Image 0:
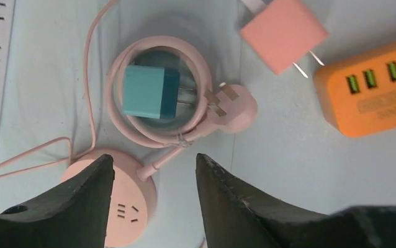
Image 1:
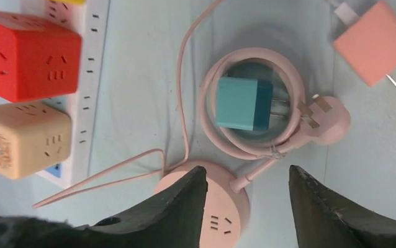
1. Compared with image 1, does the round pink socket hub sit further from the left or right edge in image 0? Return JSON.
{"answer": "right"}
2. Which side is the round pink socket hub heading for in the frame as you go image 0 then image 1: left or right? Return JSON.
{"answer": "right"}
